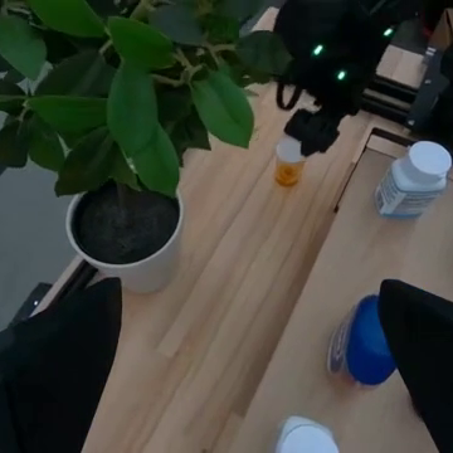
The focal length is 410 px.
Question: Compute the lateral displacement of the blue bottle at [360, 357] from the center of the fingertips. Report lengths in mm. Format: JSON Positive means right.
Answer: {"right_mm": 91}

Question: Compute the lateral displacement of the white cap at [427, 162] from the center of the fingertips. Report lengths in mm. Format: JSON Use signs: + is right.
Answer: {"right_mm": 180}

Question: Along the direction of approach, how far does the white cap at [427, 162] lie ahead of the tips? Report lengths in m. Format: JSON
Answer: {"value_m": 0.279}

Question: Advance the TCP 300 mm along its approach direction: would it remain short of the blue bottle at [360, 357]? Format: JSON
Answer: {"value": false}

